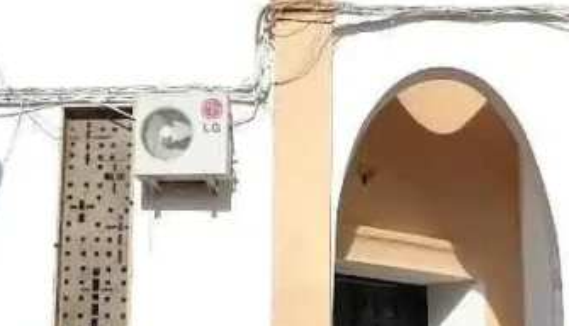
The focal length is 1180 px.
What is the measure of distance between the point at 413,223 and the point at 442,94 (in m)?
1.34

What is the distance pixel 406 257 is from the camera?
438 inches

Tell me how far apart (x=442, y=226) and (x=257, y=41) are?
9.45 ft

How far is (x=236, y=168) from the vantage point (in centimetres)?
987

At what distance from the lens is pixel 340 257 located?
34.9 feet

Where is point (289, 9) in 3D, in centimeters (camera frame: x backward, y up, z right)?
(-1000, 129, 4)

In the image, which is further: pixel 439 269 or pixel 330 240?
pixel 439 269

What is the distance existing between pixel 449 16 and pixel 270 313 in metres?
2.91

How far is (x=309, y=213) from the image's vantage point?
31.7 ft

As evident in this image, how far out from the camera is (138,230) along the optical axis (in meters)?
9.94

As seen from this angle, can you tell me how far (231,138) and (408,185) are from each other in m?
2.49

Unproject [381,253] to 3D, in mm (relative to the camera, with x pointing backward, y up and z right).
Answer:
(-10958, -836, 885)

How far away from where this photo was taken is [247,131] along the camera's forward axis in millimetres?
9931

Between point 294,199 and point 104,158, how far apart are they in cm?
177

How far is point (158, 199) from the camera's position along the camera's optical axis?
996 centimetres

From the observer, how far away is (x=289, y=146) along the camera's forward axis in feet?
32.1

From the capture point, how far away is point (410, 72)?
32.9 ft

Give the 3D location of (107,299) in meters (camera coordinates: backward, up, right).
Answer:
(-9.92, -1.16, -1.50)

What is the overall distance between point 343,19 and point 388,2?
1.36 ft
